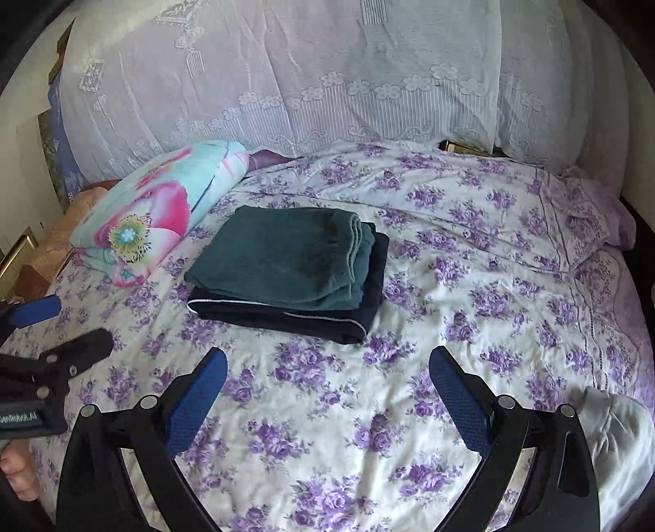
point column 138, row 121 distance from viewpoint: 19.6 in
point column 138, row 121 to point column 237, row 381 straight line: 32.0 in
point column 214, row 333/point column 345, row 399 farther from lens: point column 214, row 333
